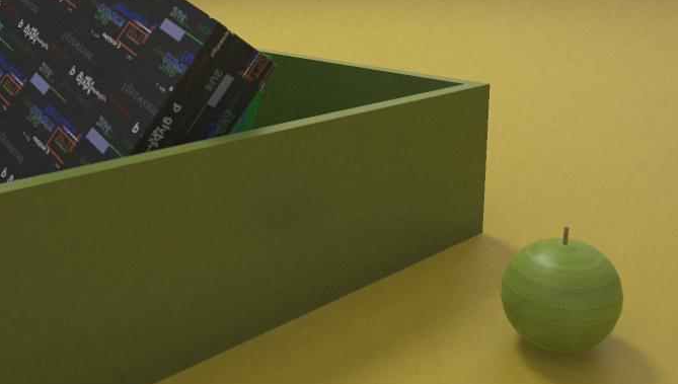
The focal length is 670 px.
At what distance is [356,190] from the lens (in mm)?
424

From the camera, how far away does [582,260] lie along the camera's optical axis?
13.78 inches

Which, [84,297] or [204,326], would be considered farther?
[204,326]

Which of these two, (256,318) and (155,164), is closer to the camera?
(155,164)

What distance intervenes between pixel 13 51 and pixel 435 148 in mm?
290

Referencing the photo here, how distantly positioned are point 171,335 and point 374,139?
169mm

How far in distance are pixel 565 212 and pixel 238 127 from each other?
285mm

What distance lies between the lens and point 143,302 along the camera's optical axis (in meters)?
0.34

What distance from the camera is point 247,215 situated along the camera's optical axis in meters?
0.37

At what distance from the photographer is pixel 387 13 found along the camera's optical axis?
8.181 ft

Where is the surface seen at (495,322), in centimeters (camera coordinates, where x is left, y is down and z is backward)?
(-9.4, 7.9, -40.4)

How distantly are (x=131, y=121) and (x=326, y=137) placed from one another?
110mm

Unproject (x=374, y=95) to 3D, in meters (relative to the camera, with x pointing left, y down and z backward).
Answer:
(-0.030, -0.082, -0.570)

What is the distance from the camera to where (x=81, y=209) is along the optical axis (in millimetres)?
307

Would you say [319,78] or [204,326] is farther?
[319,78]

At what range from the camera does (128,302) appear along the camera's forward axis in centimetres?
33.5

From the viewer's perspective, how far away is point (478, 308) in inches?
16.56

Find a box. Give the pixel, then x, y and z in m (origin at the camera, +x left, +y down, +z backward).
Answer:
(74,62), at (0.162, -0.080, -0.414)
